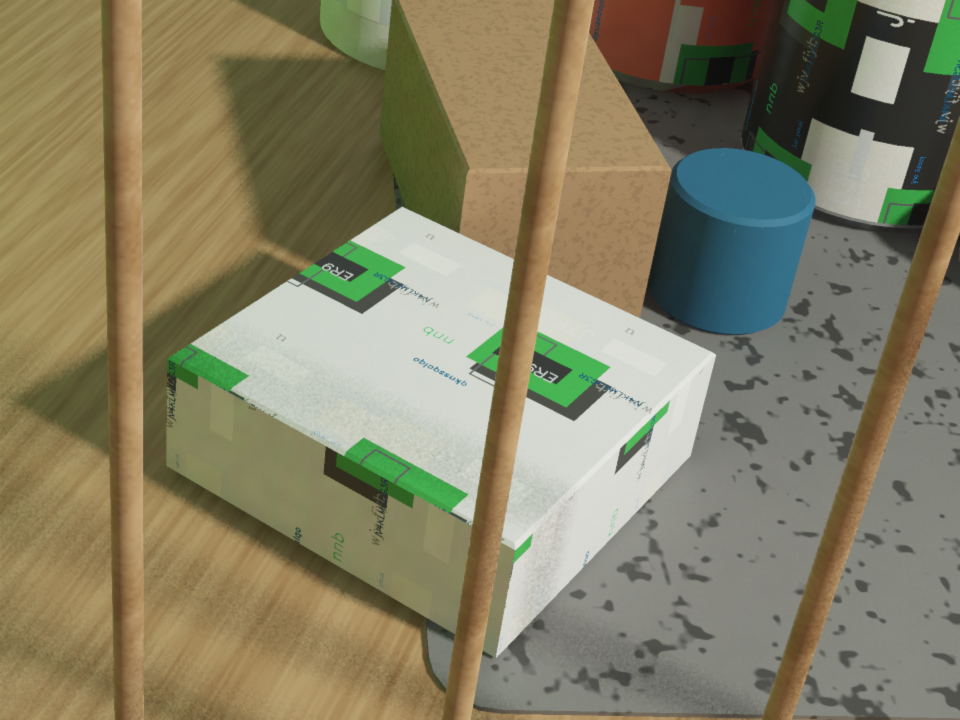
Operator: State how much farther from the camera the box located at (485,136) is than pixel (358,566). Use millimetres.
Robot: 62 mm
Operator: State how much farther from the camera pixel (749,47) is than pixel (426,283). Use millimetres.
Robot: 146 mm
Operator: State how much farther from the camera the cylinder located at (730,240) is than pixel (868,681). Use millimetres.
Robot: 72 mm
Operator: Please tell me the depth of pixel (616,154) as seen from the camera. Use millimetres.
Robot: 396 mm
